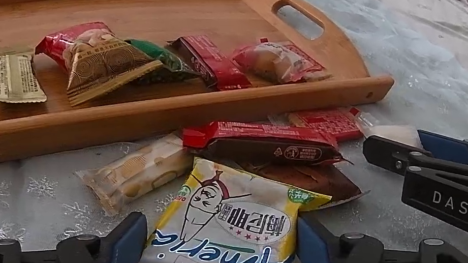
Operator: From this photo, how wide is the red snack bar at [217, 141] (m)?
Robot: 0.024 m
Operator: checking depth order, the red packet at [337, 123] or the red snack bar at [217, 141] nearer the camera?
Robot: the red snack bar
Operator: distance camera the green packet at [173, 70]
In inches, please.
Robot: 10.0 in
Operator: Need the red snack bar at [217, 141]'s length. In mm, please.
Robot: 91 mm
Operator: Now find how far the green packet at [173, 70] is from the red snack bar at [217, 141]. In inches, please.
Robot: 3.0 in
